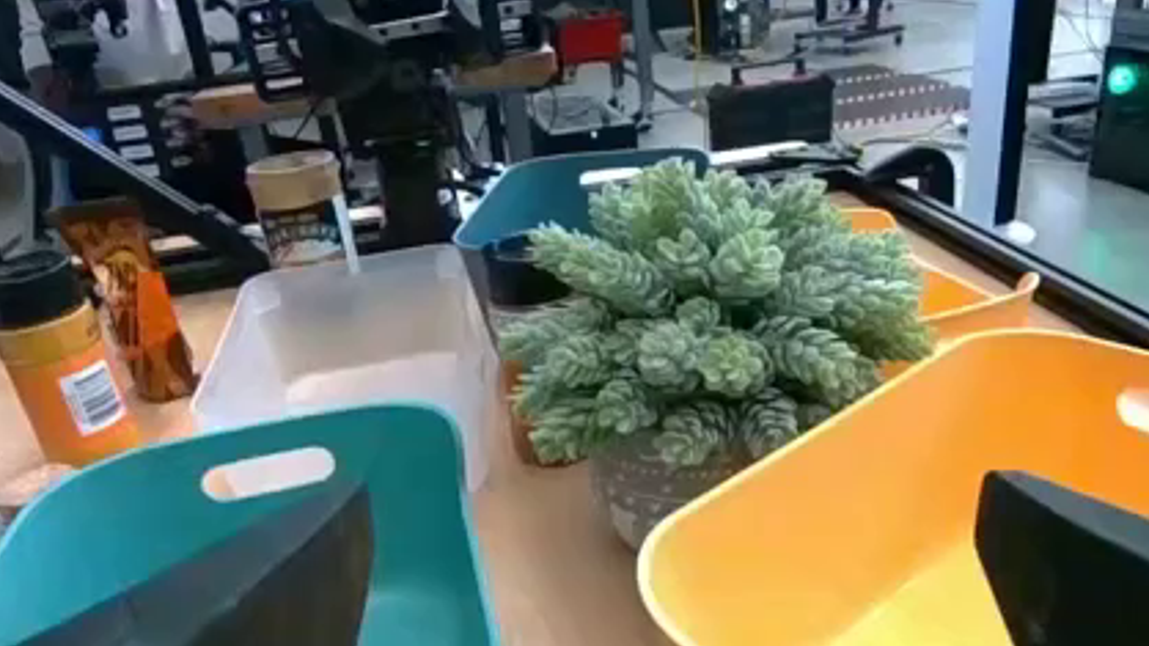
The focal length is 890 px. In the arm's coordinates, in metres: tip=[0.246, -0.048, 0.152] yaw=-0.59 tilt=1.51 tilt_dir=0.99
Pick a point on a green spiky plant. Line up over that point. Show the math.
Green spiky plant: at (732, 325)
Where the gripper would land: below the picture
Gap right in the picture ≈ 0.033 m
Gap up in the picture ≈ 0.184 m
Picture right, in the arm's axes = (cos(yaw), sin(yaw)) = (cos(-0.59), sin(-0.59)) = (0.831, -0.556)
Picture up, in the arm's axes = (-sin(yaw), cos(yaw)) = (0.556, 0.831)
Move = gap right × picture right + gap up × picture up = 0.033 × (0.831, -0.556) + 0.184 × (0.556, 0.831) = (0.130, 0.135) m
Target = tip + move = (0.246, -0.048) + (0.130, 0.135) = (0.376, 0.087) m
Length of the move = √(0.130² + 0.135²) = 0.187 m
Lined up before moving (within 0.02 m)? 0.187 ≥ 0.02, so no
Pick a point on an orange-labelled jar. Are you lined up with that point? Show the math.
Orange-labelled jar: at (42, 317)
Where the gripper would land: below the picture
Gap right in the picture ≈ -0.279 m
Gap up in the picture ≈ 0.305 m
Picture right, in the arm's axes = (cos(yaw), sin(yaw)) = (cos(-0.59), sin(-0.59)) = (0.831, -0.556)
Picture up, in the arm's axes = (-sin(yaw), cos(yaw)) = (0.556, 0.831)
Move = gap right × picture right + gap up × picture up = -0.279 × (0.831, -0.556) + 0.305 × (0.556, 0.831) = (-0.062, 0.409) m
Target = tip + move = (0.246, -0.048) + (-0.062, 0.409) = (0.184, 0.361) m
Length of the move = √((-0.062)² + 0.409²) = 0.414 m
Lined up (within 0.02 m)? 0.414 ≥ 0.02, so no
